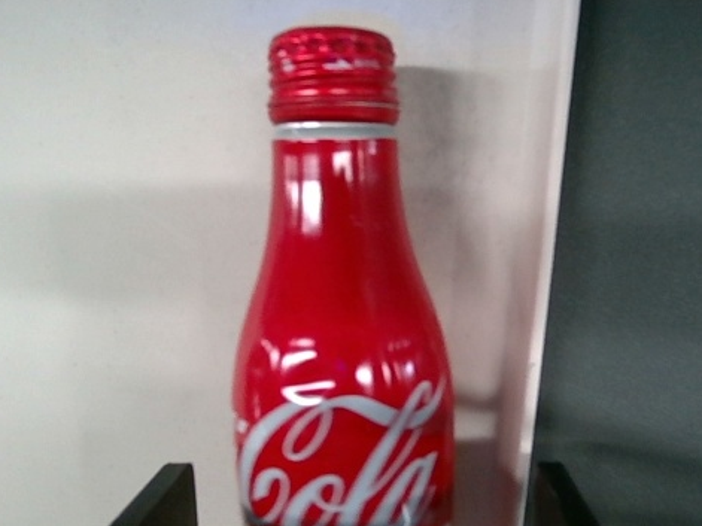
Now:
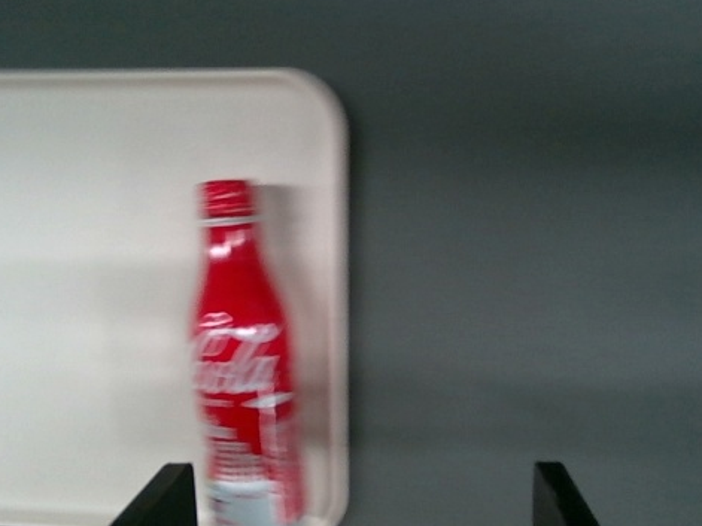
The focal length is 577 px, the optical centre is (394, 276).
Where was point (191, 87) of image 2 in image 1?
out of view
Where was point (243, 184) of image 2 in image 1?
[370, 42]
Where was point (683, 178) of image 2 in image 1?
out of view
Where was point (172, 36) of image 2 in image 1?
out of view
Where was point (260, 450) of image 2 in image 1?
out of view
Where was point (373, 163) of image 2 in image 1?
[645, 24]
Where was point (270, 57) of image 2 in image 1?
out of view
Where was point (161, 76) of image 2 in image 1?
out of view
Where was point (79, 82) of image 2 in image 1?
out of view
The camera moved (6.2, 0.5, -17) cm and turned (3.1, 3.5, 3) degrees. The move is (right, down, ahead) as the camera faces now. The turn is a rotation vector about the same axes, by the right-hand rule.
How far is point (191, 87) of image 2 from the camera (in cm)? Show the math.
In image 1: out of view, so can't triangulate
Estimated depth ≈ 31.8 cm
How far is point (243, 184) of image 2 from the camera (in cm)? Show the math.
In image 1: (370, 42)
Lens distortion: small
With the camera's turn undone = (370, 42) rotated by (-3.1, -3.5, -3) degrees = (324, 79)
Parallax in y = 79 − 184 = -105 px
Pixels from centre = 79 − 276 = -197 px
Depth = (focal length × move down − pixels from centre × move ahead) / parallax = (577 × 0.5 − (-197) × (-17)) / (-105) = (288.5 − 3349) / (-105) = -3060.5 / (-105) = 29.1 cm
